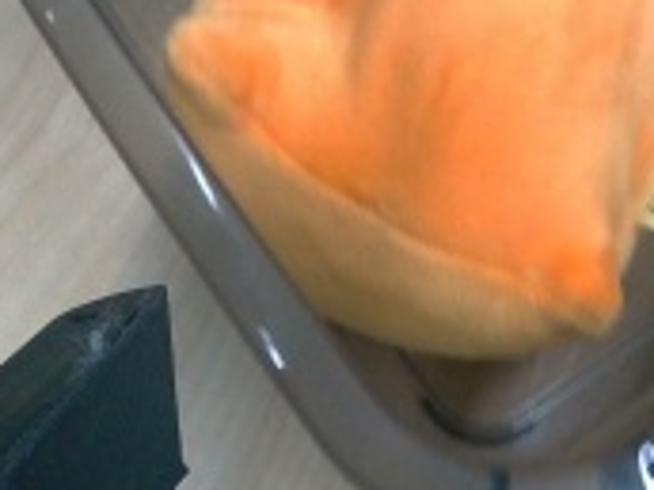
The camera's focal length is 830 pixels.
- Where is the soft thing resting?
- It's in the see-through tray, which sits on the pale surface.
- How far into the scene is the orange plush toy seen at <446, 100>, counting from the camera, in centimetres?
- roughly 17.2 cm
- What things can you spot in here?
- A soft orange and tan object, a see-through greyish tray, a pale wood-look surface and a dark gripper tip.
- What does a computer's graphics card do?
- It does the calculations needed to draw images and send them to the screen.
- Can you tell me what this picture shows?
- It's a close-up of a soft, orange and tan item sitting in a see-through greyish tray on a pale wood-look surface, with a dark gripper tip at the lower left.
